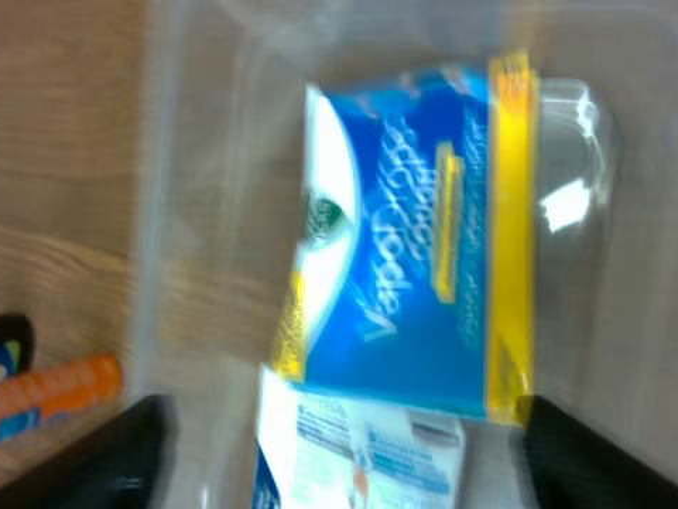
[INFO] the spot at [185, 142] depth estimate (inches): 9
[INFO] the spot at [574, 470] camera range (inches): 3
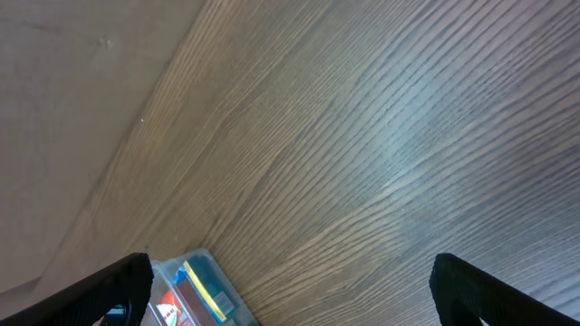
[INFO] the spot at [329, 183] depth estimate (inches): 15
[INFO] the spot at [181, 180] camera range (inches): 20
